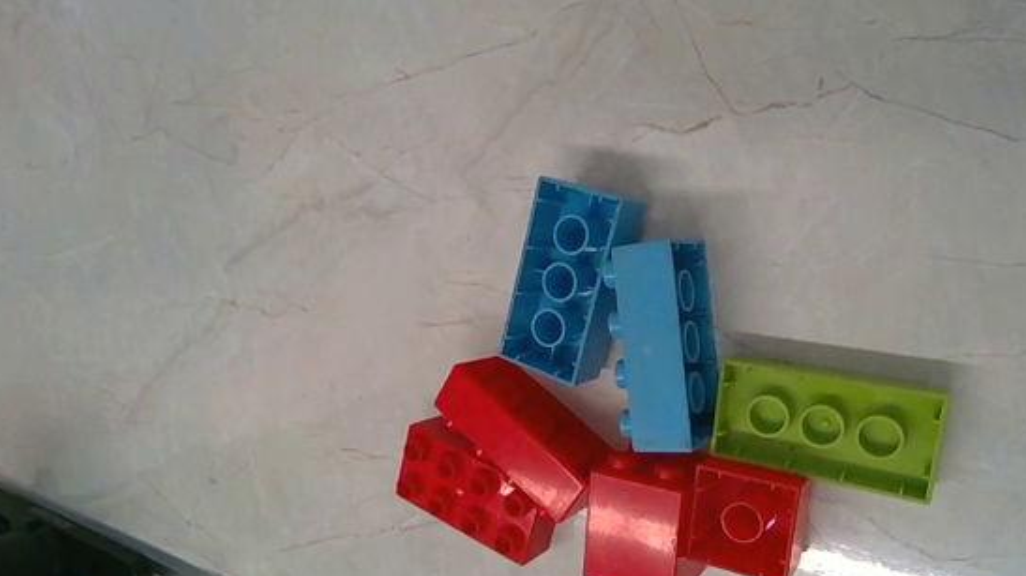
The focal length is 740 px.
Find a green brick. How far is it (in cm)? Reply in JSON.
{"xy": [843, 428], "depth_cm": 21.3}
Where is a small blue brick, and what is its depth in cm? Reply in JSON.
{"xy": [666, 368], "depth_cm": 22.0}
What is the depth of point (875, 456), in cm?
21.0
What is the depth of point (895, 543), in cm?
22.2
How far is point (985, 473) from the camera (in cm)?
20.8
